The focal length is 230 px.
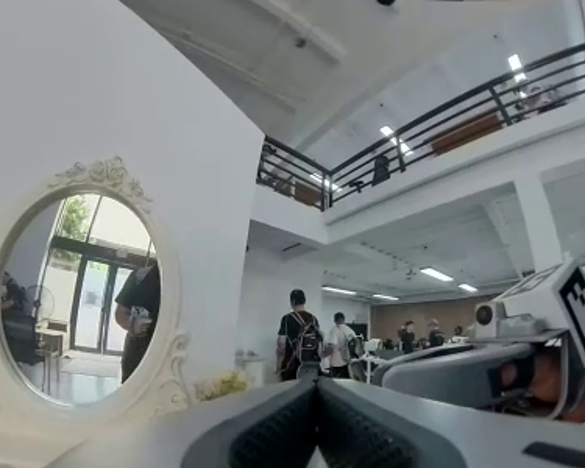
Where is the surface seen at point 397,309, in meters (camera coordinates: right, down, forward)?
(2.314, 1.643, 4.691)

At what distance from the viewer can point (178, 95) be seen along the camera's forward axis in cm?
82.1

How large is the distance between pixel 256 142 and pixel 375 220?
2.098 metres

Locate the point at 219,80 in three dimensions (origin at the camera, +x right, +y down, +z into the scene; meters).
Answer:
(-1.454, -3.026, 4.273)

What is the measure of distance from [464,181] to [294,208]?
6.667 ft

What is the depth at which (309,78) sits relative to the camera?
13.912 ft

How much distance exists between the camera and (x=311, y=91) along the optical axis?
175.57 inches

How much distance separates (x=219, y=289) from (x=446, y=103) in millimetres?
3230

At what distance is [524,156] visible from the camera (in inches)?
56.72

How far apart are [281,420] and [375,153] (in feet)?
12.669

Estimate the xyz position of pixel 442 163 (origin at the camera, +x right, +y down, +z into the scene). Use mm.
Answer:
(1477, -763, 2092)

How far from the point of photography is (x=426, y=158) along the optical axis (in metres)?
2.591

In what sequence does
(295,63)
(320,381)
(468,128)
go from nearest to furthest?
(320,381) < (468,128) < (295,63)

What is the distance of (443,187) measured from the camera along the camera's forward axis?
6.816 feet

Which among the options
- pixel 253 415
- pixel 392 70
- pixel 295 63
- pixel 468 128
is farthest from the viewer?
pixel 295 63

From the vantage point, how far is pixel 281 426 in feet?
0.232

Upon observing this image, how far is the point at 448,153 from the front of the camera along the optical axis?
2.054 m

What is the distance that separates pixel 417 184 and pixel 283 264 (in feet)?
8.943

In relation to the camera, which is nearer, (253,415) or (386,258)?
(253,415)

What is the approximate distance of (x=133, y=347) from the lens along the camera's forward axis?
20.77 inches

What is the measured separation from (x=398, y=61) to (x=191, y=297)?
4.335 metres

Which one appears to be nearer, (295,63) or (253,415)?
(253,415)

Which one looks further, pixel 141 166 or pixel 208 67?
pixel 208 67
